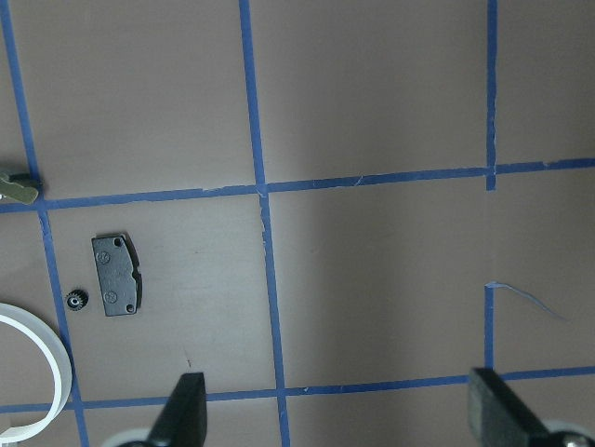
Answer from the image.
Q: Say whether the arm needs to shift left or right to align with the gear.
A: left
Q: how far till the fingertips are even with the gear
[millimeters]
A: 308
